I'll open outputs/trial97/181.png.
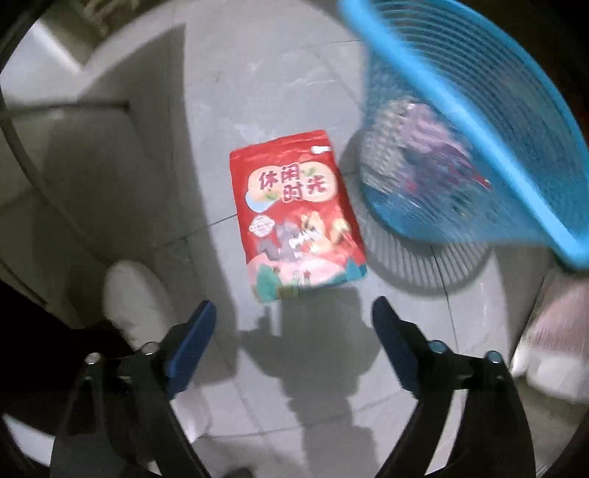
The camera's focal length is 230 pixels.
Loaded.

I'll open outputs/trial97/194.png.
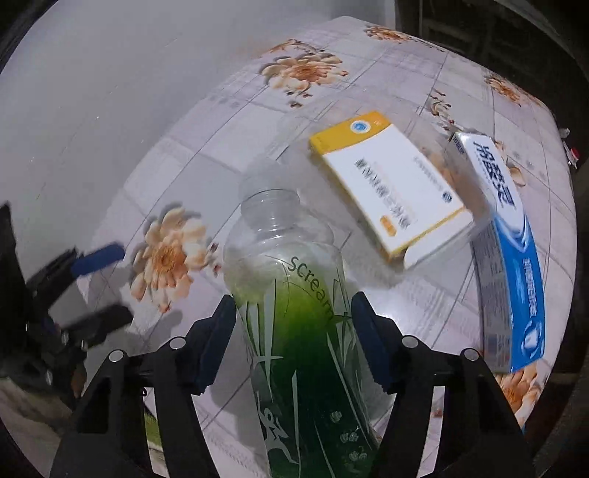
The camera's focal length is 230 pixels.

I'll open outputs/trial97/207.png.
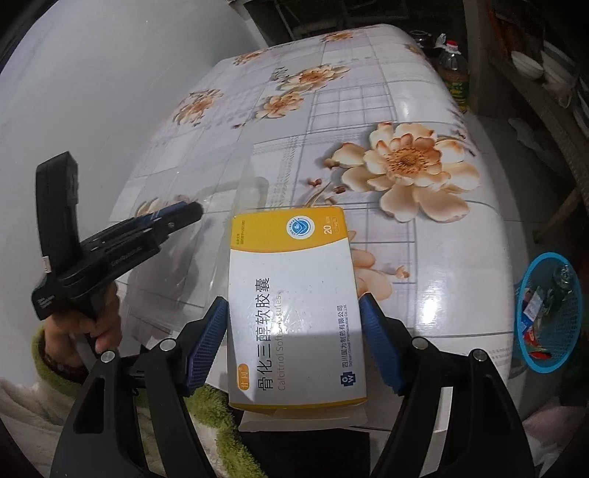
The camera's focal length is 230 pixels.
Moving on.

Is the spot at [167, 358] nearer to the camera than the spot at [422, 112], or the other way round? The spot at [167, 358].
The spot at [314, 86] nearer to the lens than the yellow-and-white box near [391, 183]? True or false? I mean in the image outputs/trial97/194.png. False.
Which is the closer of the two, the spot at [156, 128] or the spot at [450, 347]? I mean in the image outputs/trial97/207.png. The spot at [450, 347].
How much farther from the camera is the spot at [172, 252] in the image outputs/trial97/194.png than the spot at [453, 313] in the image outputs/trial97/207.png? 0.082 metres.
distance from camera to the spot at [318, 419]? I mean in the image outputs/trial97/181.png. 0.215 metres.
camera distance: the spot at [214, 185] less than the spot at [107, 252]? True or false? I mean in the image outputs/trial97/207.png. False.
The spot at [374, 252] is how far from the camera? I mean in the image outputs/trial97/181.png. 0.239 metres.
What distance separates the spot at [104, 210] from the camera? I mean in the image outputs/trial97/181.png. 0.292 metres.
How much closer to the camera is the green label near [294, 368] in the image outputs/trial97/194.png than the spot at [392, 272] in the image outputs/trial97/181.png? 0.158 metres.
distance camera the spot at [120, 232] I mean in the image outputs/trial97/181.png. 0.282 metres.
